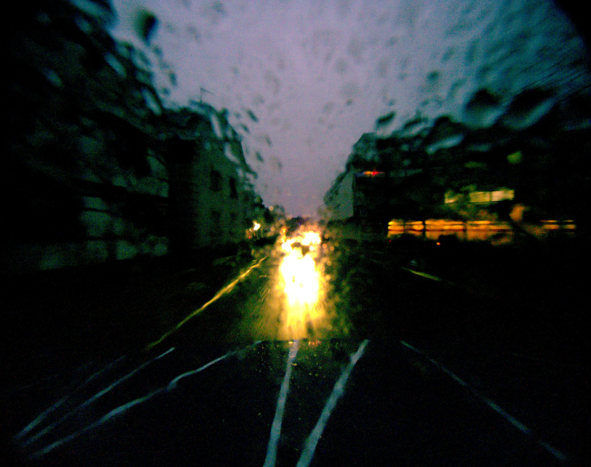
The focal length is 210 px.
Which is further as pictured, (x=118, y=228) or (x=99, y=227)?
(x=118, y=228)

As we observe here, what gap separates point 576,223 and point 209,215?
30768 millimetres

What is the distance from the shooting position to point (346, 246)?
1015 inches

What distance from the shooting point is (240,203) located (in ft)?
54.2

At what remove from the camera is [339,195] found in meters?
34.0

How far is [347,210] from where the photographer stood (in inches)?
1103

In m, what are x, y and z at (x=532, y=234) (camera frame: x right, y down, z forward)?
(19.97, -0.12, 17.57)

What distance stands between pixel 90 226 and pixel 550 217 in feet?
107

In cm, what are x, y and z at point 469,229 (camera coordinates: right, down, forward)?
(1849, -73, 2220)

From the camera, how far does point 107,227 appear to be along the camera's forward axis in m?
6.30

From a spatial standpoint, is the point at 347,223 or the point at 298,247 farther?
the point at 347,223

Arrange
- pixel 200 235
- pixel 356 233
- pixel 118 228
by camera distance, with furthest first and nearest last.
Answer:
1. pixel 356 233
2. pixel 200 235
3. pixel 118 228

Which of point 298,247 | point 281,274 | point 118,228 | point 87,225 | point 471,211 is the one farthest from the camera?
point 471,211

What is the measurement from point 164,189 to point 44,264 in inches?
180

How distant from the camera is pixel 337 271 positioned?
9.06 m

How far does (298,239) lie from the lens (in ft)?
58.8

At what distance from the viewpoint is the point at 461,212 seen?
69.0ft

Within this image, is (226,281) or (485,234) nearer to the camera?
(226,281)

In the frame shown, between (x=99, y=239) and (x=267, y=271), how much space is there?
596 centimetres

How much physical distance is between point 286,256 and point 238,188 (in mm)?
6374

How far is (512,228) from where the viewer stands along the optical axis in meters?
21.0

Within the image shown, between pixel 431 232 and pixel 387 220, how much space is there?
5.53 metres

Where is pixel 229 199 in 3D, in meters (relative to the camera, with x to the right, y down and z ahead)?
(-4.64, -2.53, 14.36)
